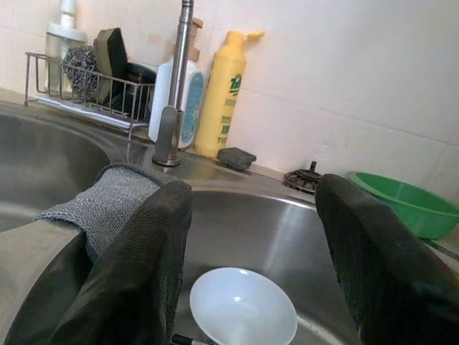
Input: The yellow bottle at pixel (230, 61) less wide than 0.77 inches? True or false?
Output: false
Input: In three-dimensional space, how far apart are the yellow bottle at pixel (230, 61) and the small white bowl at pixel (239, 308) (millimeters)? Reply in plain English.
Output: Straight-line distance, the yellow bottle at pixel (230, 61) to the small white bowl at pixel (239, 308): 346 millimeters.
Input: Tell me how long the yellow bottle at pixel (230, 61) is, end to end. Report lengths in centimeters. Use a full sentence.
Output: The span of the yellow bottle at pixel (230, 61) along its longest direction is 19.5 centimeters.
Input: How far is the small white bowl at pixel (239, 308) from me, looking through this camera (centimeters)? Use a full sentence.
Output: The small white bowl at pixel (239, 308) lies at roughly 36.4 centimeters from the camera.
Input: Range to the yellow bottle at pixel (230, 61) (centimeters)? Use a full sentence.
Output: In camera coordinates, the yellow bottle at pixel (230, 61) has a depth of 43.9 centimeters.
